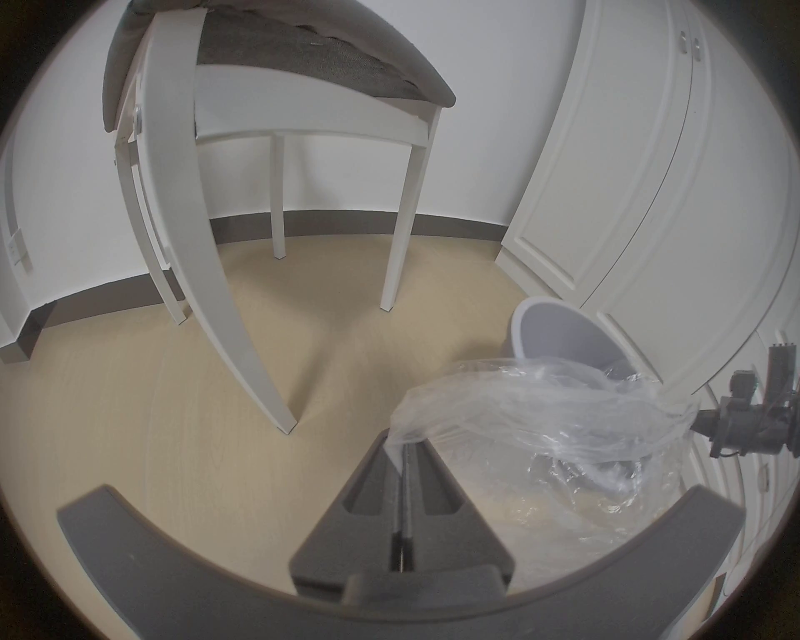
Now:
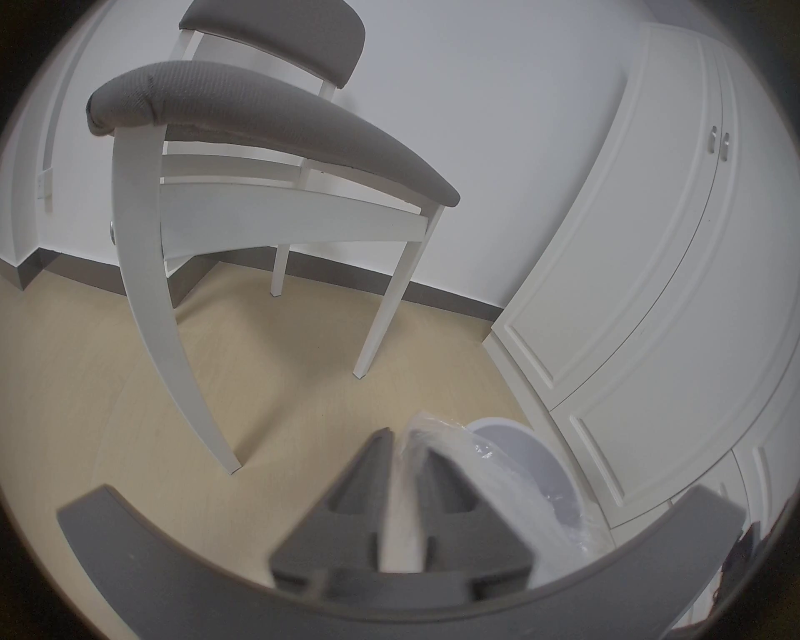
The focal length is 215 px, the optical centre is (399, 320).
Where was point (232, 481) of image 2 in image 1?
[292, 440]
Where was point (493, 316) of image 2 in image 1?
[499, 236]
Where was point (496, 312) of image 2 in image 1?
[501, 230]
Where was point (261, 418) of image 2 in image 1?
[303, 371]
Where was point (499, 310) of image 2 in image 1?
[504, 228]
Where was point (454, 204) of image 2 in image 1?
[450, 104]
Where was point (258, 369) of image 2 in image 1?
[287, 327]
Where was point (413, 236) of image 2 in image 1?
[417, 141]
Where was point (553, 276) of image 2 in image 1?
[553, 179]
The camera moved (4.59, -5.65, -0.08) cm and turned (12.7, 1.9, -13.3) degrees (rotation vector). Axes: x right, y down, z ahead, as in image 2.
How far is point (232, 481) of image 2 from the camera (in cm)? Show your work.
Match in image 1: (292, 440)
Lens distortion: too large to triangulate
Estimated depth ≈ 23.2 cm
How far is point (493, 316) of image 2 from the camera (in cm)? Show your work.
Match in image 1: (499, 236)
Lens distortion: too large to triangulate
Estimated depth ≈ 110.5 cm
